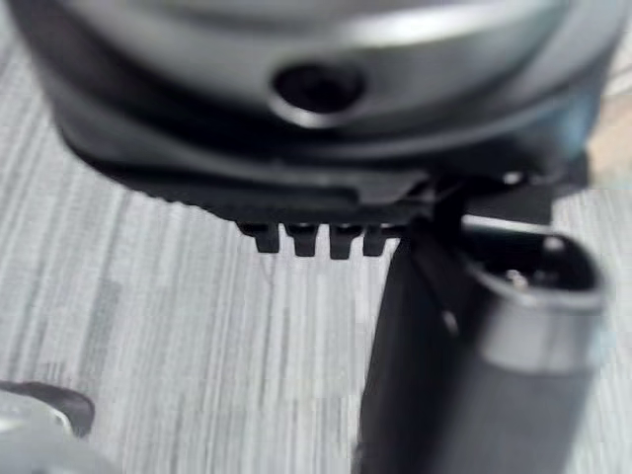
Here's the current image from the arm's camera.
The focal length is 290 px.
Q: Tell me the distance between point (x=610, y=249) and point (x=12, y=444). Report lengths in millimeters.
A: roughly 1346 mm
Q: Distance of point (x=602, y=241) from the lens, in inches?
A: roughly 36.2 in
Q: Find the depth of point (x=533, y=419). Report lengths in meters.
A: roughly 0.043 m
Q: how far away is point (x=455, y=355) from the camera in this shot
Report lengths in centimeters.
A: roughly 4.4 cm
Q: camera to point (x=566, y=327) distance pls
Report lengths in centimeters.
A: roughly 3.9 cm
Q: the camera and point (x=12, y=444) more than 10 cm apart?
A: yes
